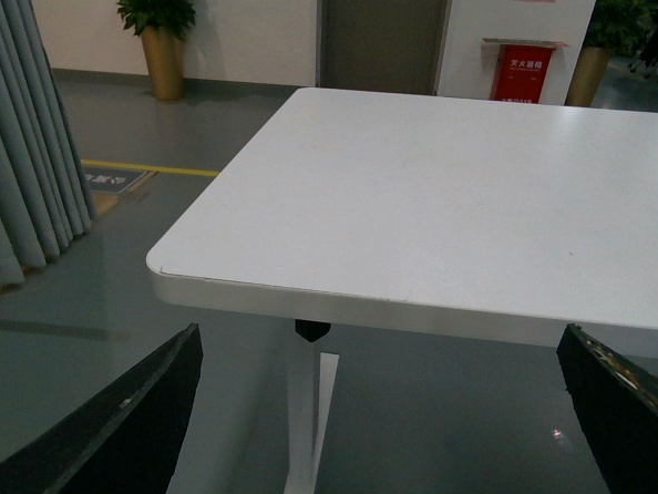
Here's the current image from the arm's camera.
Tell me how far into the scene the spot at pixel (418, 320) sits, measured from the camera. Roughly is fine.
0.30 metres
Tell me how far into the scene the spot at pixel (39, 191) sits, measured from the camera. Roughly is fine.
1.55 metres
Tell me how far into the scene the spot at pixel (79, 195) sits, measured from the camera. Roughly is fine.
1.80 metres
